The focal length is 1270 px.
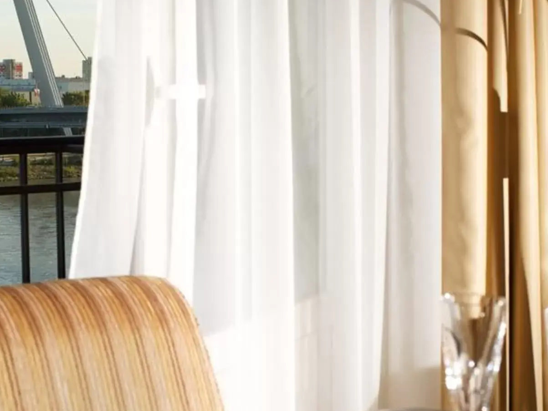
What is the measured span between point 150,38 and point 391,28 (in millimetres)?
694

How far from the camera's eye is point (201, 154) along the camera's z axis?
8.60 feet

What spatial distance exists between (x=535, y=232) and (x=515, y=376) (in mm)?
353

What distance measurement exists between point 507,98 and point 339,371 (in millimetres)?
806

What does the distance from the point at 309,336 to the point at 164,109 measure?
2.07ft

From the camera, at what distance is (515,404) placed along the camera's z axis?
10.2 feet

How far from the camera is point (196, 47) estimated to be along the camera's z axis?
2.58 meters

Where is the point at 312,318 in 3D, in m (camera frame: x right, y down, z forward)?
(0.08, 0.25, 2.82)

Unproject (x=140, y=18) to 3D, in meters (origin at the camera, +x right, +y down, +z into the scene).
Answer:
(-0.26, -0.36, 2.48)

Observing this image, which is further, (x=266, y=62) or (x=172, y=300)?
(x=266, y=62)

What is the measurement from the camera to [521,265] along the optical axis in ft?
10.0

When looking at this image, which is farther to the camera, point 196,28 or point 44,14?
point 44,14

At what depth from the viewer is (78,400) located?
69.4 inches

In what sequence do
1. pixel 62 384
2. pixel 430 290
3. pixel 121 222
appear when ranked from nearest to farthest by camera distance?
pixel 62 384 → pixel 121 222 → pixel 430 290

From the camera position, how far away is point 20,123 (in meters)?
8.46

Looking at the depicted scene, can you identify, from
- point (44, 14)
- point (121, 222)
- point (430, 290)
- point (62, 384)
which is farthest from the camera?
point (44, 14)

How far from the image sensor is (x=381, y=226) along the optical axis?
2.93 metres

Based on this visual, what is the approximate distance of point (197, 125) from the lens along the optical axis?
260cm

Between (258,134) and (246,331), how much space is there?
418 millimetres

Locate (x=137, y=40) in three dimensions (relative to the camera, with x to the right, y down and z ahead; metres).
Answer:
(-0.27, -0.32, 2.47)

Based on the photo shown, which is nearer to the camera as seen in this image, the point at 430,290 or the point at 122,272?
the point at 122,272

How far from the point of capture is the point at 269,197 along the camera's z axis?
2.69 meters

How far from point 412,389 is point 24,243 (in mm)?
2058
